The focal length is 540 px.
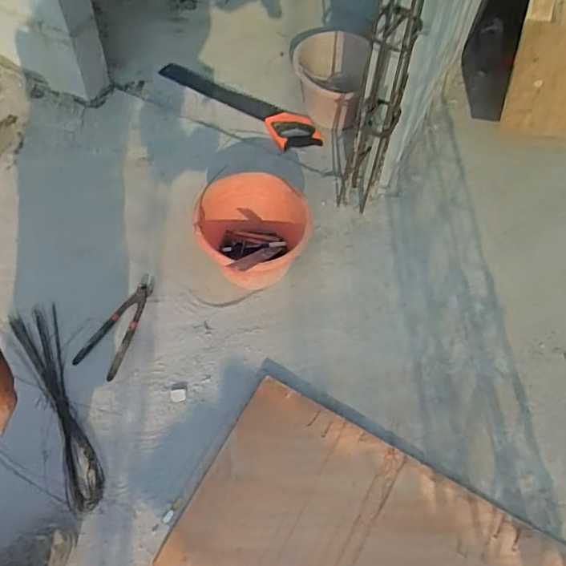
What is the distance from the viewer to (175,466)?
98.2 centimetres

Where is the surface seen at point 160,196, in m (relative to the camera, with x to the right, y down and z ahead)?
(-0.306, -0.218, 1.339)

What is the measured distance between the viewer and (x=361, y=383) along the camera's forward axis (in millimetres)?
1080

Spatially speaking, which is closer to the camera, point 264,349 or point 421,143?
point 264,349

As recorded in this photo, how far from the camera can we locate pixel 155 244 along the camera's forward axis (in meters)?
1.296

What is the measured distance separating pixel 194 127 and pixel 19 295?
0.621 meters

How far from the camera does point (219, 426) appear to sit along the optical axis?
1.021m

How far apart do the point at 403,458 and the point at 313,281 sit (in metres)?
0.419

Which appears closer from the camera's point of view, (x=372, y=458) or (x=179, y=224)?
(x=372, y=458)

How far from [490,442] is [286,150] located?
0.863 metres

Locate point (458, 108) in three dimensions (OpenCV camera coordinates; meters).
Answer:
(0.483, -0.479, 1.470)

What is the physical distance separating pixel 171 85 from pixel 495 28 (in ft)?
3.144

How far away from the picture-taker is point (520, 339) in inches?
44.56

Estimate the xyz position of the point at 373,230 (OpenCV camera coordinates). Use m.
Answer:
(0.214, -0.124, 1.259)

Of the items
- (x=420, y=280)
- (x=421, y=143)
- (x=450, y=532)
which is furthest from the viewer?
(x=421, y=143)

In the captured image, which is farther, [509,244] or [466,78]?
[466,78]

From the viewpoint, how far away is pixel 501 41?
1522 millimetres

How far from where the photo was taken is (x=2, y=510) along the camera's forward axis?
91.5 centimetres

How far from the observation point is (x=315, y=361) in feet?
3.610

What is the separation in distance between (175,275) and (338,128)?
1.926 ft

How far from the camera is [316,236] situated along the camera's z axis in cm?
125.9

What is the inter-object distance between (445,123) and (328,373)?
0.795 meters

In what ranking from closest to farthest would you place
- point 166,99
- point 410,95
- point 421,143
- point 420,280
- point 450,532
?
point 450,532 < point 410,95 < point 420,280 < point 421,143 < point 166,99
